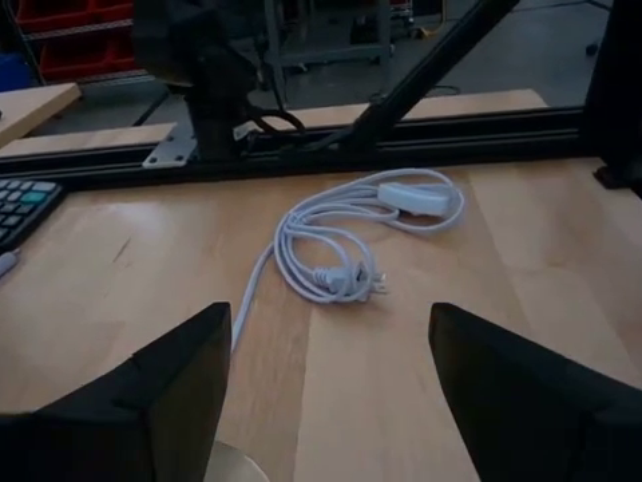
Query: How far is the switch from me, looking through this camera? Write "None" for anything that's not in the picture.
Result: approximately 13.5 inches
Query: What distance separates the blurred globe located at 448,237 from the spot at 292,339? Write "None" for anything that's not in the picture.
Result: None
